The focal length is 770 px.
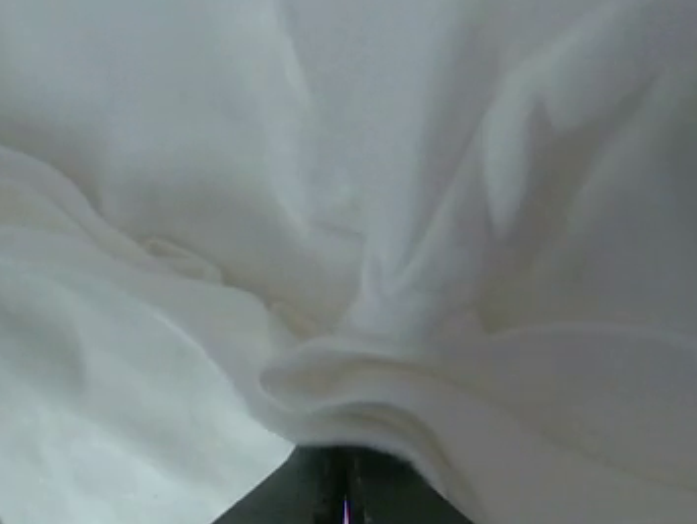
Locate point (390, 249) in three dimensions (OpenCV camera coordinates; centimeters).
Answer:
(0.6, -0.2, 11.6)

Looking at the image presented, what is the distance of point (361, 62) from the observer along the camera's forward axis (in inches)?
4.24

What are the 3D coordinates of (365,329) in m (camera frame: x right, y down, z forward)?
(0.003, 0.011, 0.122)

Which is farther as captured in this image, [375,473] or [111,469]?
[111,469]

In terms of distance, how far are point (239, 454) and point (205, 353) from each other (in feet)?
0.096

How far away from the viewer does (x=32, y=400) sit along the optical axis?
0.187 m

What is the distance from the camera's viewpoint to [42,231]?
0.150 m

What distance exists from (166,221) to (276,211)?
27 mm

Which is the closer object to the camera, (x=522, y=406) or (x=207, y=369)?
(x=522, y=406)

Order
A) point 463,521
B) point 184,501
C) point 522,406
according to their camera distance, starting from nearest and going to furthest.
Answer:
point 463,521 < point 522,406 < point 184,501

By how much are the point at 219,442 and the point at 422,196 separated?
7.6 cm

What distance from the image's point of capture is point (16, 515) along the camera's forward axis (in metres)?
0.227

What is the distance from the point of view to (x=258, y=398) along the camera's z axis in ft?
0.415

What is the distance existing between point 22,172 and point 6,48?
24 millimetres

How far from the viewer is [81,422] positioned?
0.180 metres

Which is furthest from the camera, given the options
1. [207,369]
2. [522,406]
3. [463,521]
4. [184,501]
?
[184,501]

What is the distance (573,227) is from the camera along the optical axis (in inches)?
4.05

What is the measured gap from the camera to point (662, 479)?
11.1cm

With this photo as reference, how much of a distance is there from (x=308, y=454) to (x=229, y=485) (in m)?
0.064

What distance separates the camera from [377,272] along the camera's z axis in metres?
0.119

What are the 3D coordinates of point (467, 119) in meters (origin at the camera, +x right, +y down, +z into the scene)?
(0.016, -0.019, 0.102)

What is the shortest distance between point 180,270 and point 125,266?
0.034 feet
